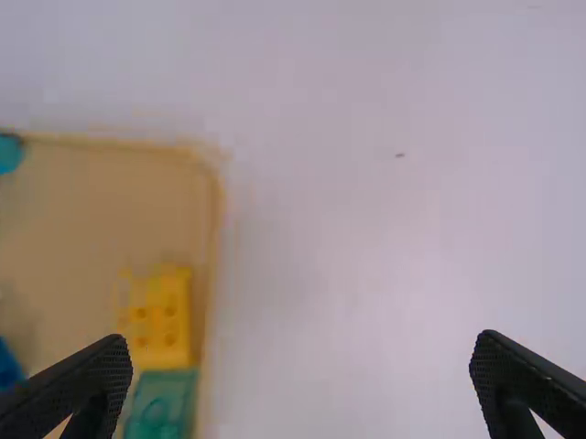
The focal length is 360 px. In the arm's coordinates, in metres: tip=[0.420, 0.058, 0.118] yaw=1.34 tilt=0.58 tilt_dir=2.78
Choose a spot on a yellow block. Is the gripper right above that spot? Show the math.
Yellow block: at (166, 315)
Spot straight below the gripper: (283, 300)
Offset right in the picture ≈ -0.070 m
Offset up in the picture ≈ -0.006 m
Picture right, in the arm's axes = (cos(yaw), sin(yaw)) = (cos(1.34), sin(1.34)) = (0.229, 0.973)
Picture up, in the arm's axes = (-sin(yaw), cos(yaw)) = (-0.973, 0.229)
Move = offset right · picture right + offset up · picture up = -0.070 · (0.229, 0.973) + (-0.006) · (-0.973, 0.229) = (-0.010, -0.069) m
New position = tip + move = (0.420, 0.058) + (-0.010, -0.069) = (0.410, -0.011) m
Length of the move = √((-0.010)² + (-0.069)²) = 0.070 m
Lined up (within 0.02 m)? 0.070 ≥ 0.02, so no
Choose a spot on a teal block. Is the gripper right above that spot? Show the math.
Teal block: at (160, 402)
Spot straight below the gripper: (283, 300)
Offset right in the picture ≈ -0.074 m
Offset up in the picture ≈ -0.057 m
Picture right, in the arm's axes = (cos(yaw), sin(yaw)) = (cos(1.34), sin(1.34)) = (0.229, 0.973)
Picture up, in the arm's axes = (-sin(yaw), cos(yaw)) = (-0.973, 0.229)
Move = offset right · picture right + offset up · picture up = -0.074 · (0.229, 0.973) + (-0.057) · (-0.973, 0.229) = (0.039, -0.085) m
New position = tip + move = (0.420, 0.058) + (0.039, -0.085) = (0.459, -0.027) m
Length of the move = √(0.039² + (-0.085)²) = 0.094 m
Lined up (within 0.02 m)? 0.094 ≥ 0.02, so no
